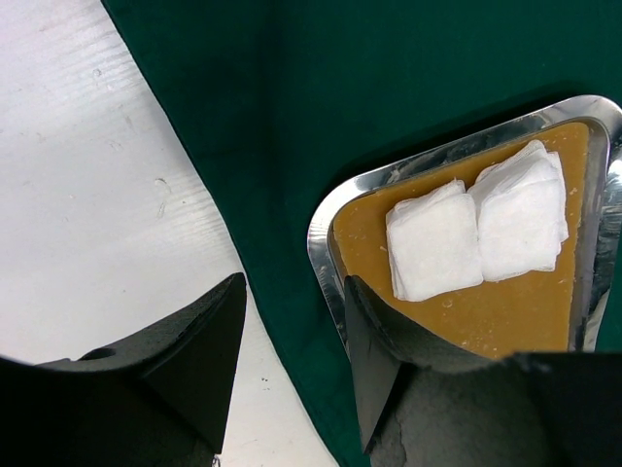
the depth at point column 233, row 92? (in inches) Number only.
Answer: 6.7
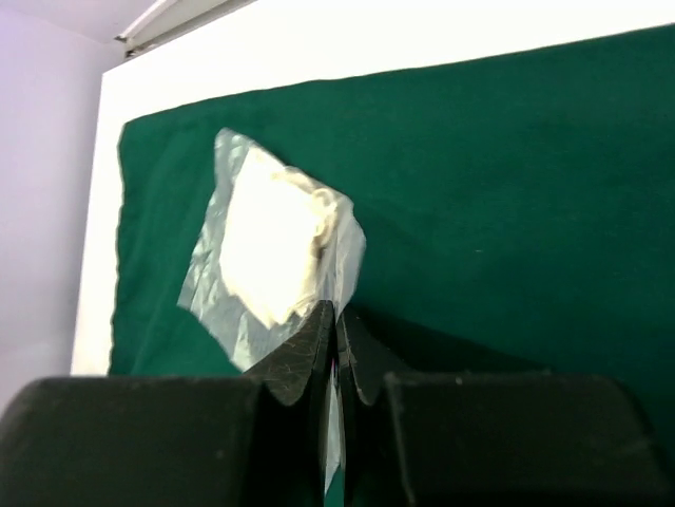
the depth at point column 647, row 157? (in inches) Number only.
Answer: 3.4
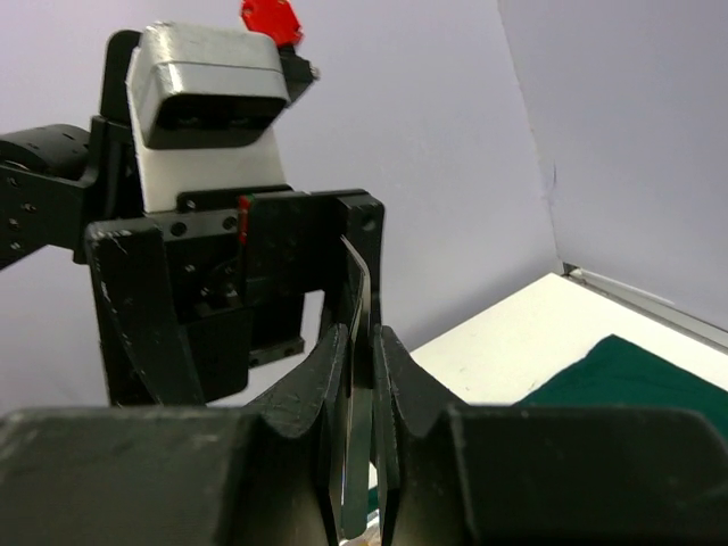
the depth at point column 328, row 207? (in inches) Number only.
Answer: 7.8
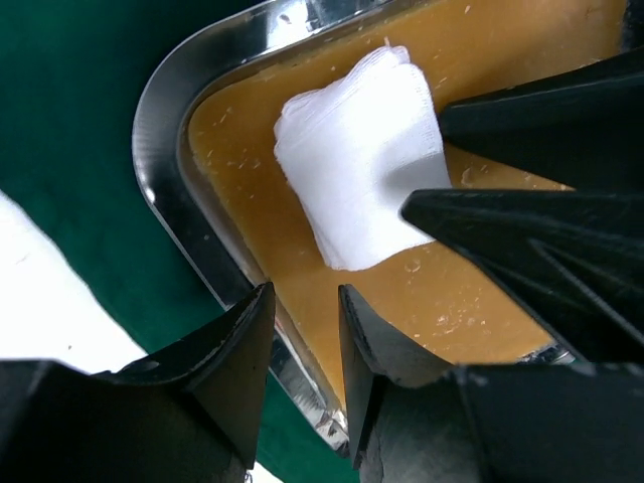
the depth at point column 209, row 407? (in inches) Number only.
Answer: 2.5
